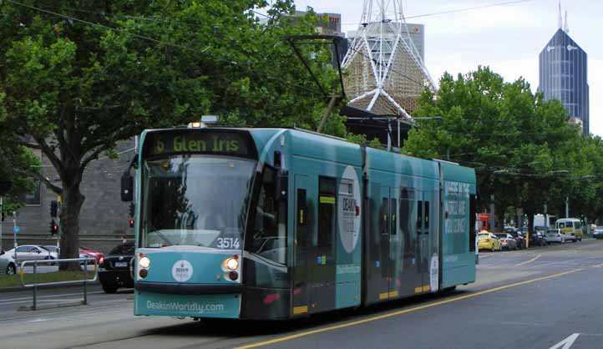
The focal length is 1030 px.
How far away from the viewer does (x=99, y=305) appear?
2242 cm

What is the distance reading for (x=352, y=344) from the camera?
1322 cm

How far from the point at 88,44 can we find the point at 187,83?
156 inches

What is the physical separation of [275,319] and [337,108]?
2639cm

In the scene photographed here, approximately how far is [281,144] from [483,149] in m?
63.1

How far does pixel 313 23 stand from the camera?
119 ft

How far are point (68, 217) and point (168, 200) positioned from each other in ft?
73.0

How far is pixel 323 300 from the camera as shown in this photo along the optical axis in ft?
52.2

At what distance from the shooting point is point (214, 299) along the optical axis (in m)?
13.8

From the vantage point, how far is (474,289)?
26.9 metres

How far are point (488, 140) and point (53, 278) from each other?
56.5 m

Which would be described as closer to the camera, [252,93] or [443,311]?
[443,311]

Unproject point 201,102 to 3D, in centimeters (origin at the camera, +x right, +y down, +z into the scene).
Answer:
(-305, -221, 3131)

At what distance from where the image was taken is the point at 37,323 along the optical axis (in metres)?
17.2

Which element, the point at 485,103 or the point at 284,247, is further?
the point at 485,103

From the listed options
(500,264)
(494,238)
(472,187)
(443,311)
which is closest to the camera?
(443,311)

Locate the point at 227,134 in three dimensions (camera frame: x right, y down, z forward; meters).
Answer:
(-1.04, -0.56, 14.38)

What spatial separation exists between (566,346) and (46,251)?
38.9 metres

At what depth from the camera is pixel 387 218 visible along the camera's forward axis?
19.0 m

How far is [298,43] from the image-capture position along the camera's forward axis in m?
34.9

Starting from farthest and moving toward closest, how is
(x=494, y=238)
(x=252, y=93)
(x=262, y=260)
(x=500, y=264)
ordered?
(x=494, y=238)
(x=500, y=264)
(x=252, y=93)
(x=262, y=260)

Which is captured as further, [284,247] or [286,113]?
[286,113]

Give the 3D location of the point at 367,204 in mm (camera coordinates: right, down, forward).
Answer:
(1164, 520, 17969)
